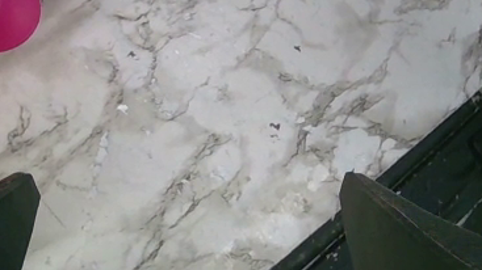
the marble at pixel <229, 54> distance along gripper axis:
25 cm
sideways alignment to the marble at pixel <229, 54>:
right: 2 cm
